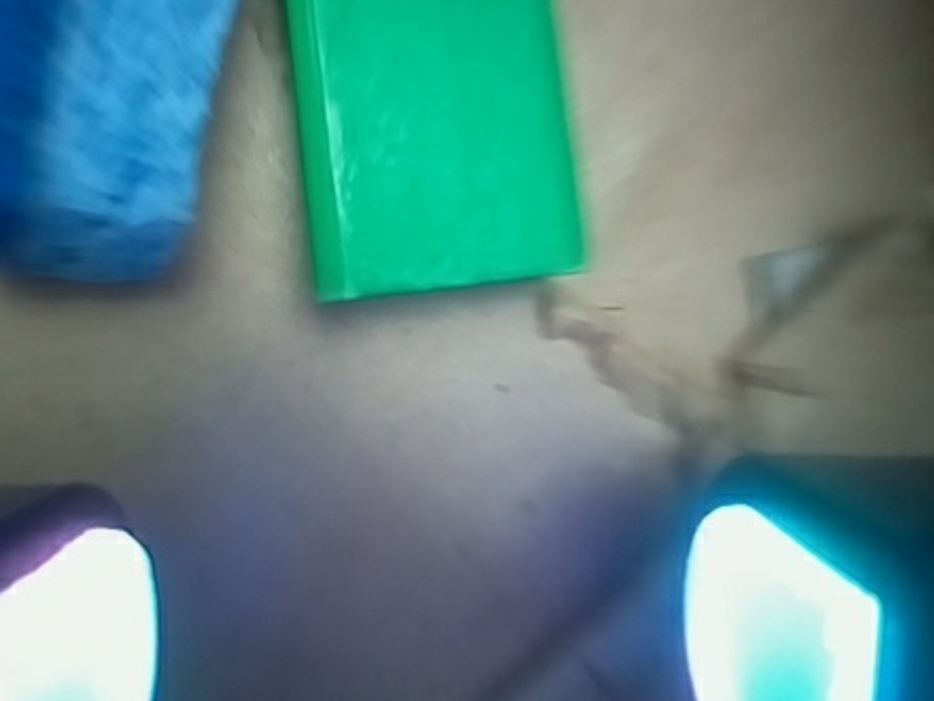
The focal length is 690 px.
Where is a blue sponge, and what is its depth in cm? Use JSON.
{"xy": [103, 28], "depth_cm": 5.5}
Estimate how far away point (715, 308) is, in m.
0.089
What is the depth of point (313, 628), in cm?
7.9
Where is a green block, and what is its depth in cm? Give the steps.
Position in the image: (419, 36)
Edge pixels: (289, 40), (553, 11)
Size in pixels = sqrt((553 - 289)**2 + (40 - 11)**2) = 266 px
True size ~ 2.9 cm
Distance = focal length * true size / size in pixels = 690 * 2.9 / 266 = 7.5 cm
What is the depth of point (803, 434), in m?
0.090
